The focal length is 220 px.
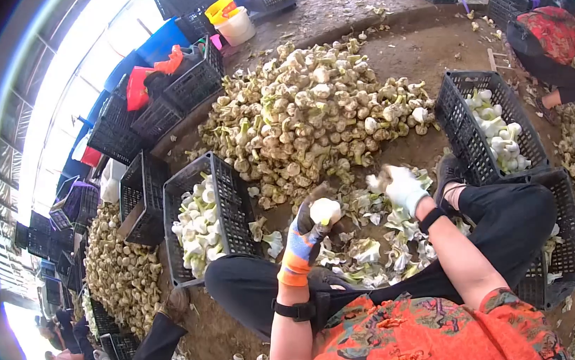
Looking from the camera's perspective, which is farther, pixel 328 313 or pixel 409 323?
pixel 328 313

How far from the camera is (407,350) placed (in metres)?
0.164

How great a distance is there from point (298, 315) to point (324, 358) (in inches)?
5.10

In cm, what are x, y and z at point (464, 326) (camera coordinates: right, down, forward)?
(20.1, 16.9, 14.4)

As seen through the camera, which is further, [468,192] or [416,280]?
[468,192]

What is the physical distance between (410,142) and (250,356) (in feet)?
3.538

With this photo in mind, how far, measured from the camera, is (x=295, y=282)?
34.8 centimetres

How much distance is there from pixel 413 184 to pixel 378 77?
70.8 cm

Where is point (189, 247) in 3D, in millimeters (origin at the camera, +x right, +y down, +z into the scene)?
(-342, 218, 663)

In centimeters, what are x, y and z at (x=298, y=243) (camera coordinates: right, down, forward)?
(1.7, 10.4, 34.6)

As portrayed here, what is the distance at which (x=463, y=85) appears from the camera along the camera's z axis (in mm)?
579

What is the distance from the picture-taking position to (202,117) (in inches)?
44.56

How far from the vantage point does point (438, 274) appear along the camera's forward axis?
357 millimetres

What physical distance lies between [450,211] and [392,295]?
0.350 m

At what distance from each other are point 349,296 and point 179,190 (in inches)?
30.31

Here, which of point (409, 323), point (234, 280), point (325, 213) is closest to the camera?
point (409, 323)

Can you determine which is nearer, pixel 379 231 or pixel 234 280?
pixel 234 280

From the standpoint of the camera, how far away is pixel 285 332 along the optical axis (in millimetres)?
318

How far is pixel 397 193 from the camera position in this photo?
0.398m

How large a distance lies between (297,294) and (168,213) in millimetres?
626

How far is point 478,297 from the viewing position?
197 millimetres

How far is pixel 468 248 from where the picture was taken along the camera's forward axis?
262mm

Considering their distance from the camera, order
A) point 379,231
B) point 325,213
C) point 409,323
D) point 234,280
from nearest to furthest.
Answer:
point 409,323 < point 325,213 < point 234,280 < point 379,231
